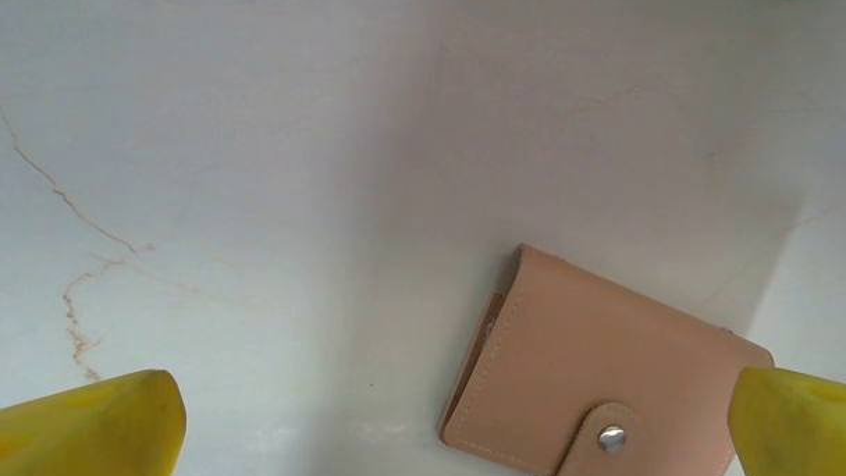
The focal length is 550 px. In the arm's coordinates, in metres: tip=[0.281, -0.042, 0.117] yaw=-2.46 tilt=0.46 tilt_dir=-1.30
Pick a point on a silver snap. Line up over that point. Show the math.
Silver snap: at (612, 439)
Where the gripper would land: (399, 284)
Gap right in the image ≈ 0.069 m
Gap up in the image ≈ -0.052 m
Image right, in the arm's axes = (cos(yaw), sin(yaw)) = (cos(-2.46), sin(-2.46)) = (-0.777, -0.630)
Image up, in the arm's axes = (-sin(yaw), cos(yaw)) = (0.630, -0.777)
Move = gap right × image right + gap up × image up = 0.069 × (-0.777, -0.630) + (-0.052) × (0.630, -0.777) = (-0.086, -0.003) m
Goal = tip + move = (0.281, -0.042) + (-0.086, -0.003) = (0.195, -0.045) m
Length of the move = √((-0.086)² + (-0.003)²) = 0.086 m
Already lined up (within 0.02 m)? 0.086 ≥ 0.02, so no
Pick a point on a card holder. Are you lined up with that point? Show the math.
Card holder: at (612, 370)
Where the gripper would land: (399, 284)
Gap right in the image ≈ 0.070 m
Gap up in the image ≈ -0.030 m
Image right, in the arm's axes = (cos(yaw), sin(yaw)) = (cos(-2.46), sin(-2.46)) = (-0.777, -0.630)
Image up, in the arm's axes = (-sin(yaw), cos(yaw)) = (0.630, -0.777)
Move = gap right × image right + gap up × image up = 0.070 × (-0.777, -0.630) + (-0.030) × (0.630, -0.777) = (-0.073, -0.021) m
Goal = tip + move = (0.281, -0.042) + (-0.073, -0.021) = (0.208, -0.063) m
Length of the move = √((-0.073)² + (-0.021)²) = 0.076 m
Lined up (within 0.02 m)? 0.076 ≥ 0.02, so no
